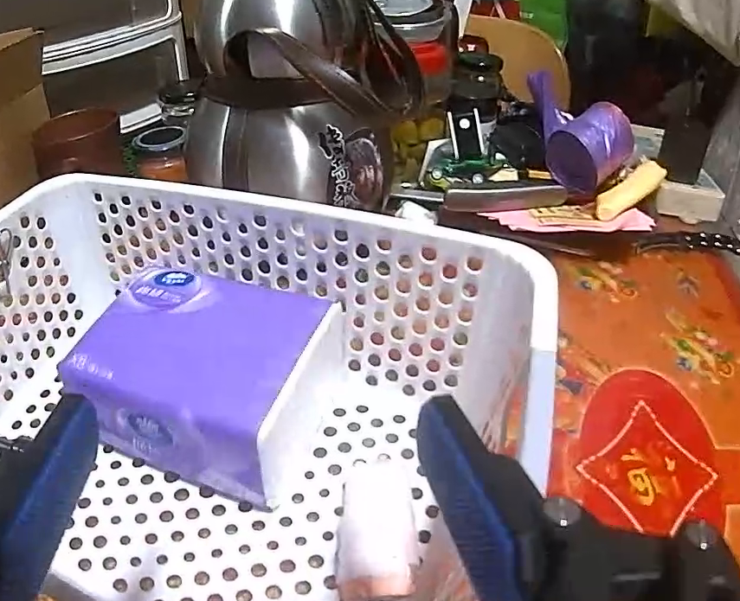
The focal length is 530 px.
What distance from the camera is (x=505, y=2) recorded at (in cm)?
81.5

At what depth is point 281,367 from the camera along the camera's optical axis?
239mm

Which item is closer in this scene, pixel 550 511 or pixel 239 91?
pixel 550 511

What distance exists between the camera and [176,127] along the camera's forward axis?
1.546ft

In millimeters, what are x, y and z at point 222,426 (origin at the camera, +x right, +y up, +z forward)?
(-60, -54, 214)

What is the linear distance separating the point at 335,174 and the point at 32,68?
304 millimetres

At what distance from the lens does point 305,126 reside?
33.4 centimetres

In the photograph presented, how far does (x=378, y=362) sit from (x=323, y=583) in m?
0.128

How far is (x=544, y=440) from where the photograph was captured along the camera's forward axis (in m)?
0.158

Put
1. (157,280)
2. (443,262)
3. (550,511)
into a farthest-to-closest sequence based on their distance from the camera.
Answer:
(157,280) → (443,262) → (550,511)

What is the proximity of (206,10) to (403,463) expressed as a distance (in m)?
0.321

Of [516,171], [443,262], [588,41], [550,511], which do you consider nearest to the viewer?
[550,511]

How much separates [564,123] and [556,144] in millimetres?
23

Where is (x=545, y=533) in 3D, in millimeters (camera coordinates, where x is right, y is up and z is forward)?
(31, -39, 80)

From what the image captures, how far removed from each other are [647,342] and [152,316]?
1.150 ft

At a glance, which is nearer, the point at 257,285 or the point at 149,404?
the point at 149,404

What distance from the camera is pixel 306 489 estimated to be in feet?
0.874

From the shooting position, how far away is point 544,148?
1.622 feet

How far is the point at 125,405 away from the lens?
22.7 centimetres

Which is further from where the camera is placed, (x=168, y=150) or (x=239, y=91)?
(x=168, y=150)

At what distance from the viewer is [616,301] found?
1.342 ft

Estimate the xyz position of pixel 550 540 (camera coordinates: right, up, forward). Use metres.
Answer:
(0.032, -0.040, 0.079)

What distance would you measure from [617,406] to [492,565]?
286 mm
